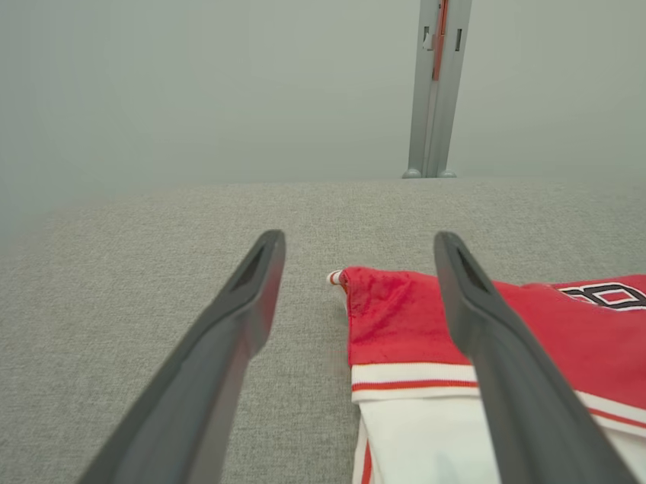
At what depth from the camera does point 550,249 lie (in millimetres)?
297

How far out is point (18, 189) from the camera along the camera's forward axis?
0.774 meters

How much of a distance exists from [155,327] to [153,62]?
55.7 centimetres

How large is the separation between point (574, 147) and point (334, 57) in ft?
1.689

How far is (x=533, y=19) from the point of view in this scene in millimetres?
581

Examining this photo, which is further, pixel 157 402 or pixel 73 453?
pixel 73 453

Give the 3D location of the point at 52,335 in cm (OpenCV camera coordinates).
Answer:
(-18.1, 6.3, 25.9)

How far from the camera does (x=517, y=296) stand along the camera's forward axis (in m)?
0.229

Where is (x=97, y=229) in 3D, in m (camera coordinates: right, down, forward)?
(-0.221, -0.013, 0.376)

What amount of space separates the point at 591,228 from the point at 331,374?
0.274 metres

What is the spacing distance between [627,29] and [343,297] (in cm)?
73.7

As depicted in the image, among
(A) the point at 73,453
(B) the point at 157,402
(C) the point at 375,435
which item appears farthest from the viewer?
(A) the point at 73,453

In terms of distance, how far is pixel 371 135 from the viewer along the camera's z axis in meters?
0.716

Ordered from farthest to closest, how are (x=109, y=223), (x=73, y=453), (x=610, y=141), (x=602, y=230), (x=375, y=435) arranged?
(x=610, y=141), (x=109, y=223), (x=602, y=230), (x=73, y=453), (x=375, y=435)

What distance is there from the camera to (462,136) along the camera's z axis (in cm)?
70.5

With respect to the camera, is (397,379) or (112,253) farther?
(112,253)

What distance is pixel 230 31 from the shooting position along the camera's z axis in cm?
61.2

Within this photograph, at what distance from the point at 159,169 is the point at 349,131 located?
0.383 metres

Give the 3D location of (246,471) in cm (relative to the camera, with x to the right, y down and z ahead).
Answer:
(-3.6, 11.0, 18.3)

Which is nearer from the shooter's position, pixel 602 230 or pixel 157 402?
pixel 157 402

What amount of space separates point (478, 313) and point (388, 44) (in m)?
0.658

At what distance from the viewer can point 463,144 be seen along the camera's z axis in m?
0.712

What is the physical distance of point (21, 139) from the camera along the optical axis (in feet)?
2.340
